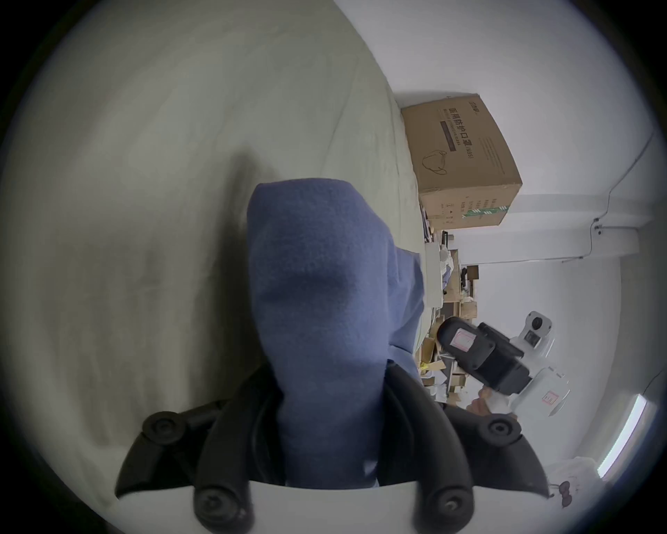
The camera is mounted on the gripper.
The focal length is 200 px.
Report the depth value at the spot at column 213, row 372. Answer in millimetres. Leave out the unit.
64

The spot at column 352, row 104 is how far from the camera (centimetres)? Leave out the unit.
20

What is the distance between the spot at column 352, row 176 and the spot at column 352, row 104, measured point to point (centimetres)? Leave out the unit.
13

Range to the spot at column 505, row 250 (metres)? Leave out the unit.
2.22

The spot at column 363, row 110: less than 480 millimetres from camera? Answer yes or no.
yes

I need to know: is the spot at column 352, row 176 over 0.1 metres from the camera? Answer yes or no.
yes

